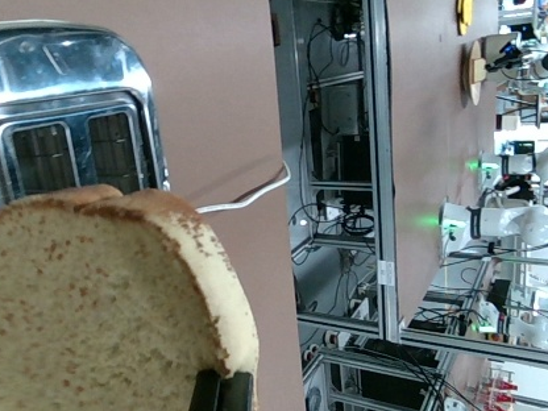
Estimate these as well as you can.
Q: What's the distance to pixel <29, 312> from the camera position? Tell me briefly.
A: Close to 18.0 centimeters.
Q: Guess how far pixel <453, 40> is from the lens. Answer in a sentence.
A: It's roughly 210.1 centimeters from the lens.
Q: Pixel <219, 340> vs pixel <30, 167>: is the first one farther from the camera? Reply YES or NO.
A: NO
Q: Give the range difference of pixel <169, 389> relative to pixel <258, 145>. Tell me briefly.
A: Estimated -66.1 centimeters.
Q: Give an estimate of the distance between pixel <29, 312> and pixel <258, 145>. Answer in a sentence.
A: I'd say 65.7 centimeters.
